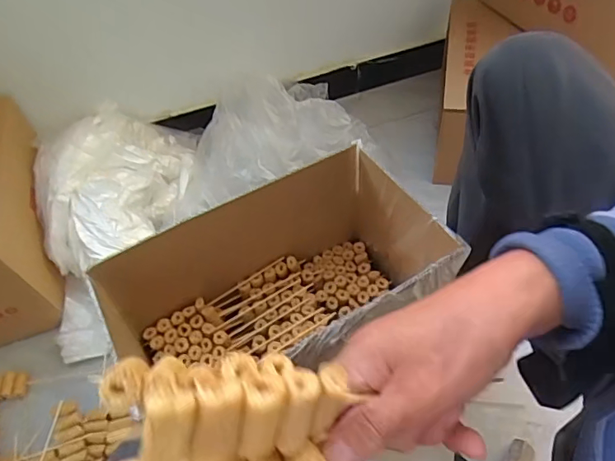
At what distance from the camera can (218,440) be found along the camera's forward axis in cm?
21.2

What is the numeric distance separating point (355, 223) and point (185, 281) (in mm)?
269

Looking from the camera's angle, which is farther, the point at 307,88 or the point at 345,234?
the point at 307,88

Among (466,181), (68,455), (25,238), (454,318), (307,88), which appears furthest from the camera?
(307,88)

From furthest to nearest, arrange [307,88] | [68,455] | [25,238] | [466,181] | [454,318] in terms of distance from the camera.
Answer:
[307,88]
[25,238]
[68,455]
[466,181]
[454,318]

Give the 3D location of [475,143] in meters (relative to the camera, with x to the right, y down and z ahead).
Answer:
(0.170, -0.088, 0.498)

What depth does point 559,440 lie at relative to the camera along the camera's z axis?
36.0 centimetres

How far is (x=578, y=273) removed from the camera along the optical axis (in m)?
0.255

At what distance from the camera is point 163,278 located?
0.629 m

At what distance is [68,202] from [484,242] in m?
0.669

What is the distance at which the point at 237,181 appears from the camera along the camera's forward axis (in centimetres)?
88.1

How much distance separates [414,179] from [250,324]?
49.3cm

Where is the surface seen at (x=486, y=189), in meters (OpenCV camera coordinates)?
(0.187, -0.043, 0.512)

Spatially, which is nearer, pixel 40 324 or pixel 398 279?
pixel 398 279

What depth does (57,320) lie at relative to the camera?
32.69 inches

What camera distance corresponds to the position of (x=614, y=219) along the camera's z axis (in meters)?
0.285

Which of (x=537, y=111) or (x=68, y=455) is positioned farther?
(x=68, y=455)

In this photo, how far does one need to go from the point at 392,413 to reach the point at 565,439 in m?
0.196

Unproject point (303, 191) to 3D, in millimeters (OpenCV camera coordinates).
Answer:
(-5, -54, 673)

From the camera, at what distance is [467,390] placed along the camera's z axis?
0.240m

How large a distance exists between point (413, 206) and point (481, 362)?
0.365 meters

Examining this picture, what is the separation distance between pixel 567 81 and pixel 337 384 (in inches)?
14.71

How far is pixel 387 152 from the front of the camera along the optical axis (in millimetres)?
996
